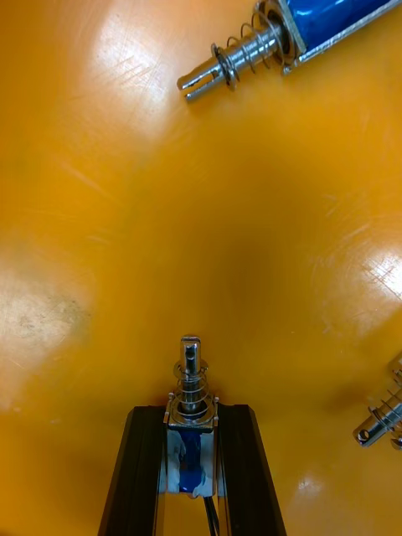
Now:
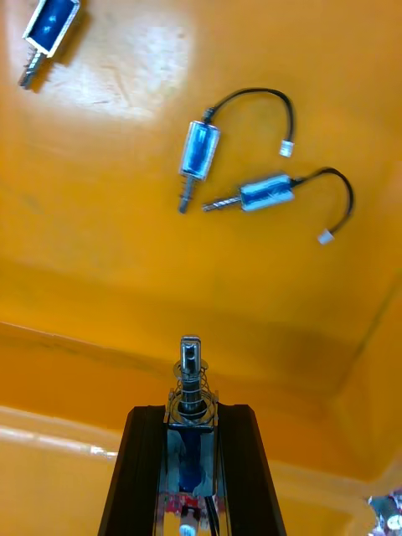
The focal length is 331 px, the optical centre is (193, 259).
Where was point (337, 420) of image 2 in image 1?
out of view
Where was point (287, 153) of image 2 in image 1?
out of view
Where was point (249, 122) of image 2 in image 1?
out of view
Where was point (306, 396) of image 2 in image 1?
out of view
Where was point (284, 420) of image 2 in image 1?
out of view
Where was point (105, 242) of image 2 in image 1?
hidden
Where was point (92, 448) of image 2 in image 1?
out of view
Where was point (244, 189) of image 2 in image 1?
out of view
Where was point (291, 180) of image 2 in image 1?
out of view
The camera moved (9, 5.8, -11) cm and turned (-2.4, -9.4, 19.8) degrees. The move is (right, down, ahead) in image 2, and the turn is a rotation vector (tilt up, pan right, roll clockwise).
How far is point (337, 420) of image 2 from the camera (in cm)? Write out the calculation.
Same point in image 1: out of view, so can't triangulate
Estimated depth ≈ 24.5 cm
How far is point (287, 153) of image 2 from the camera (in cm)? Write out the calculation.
Same point in image 1: out of view, so can't triangulate
Estimated depth ≈ 19.2 cm
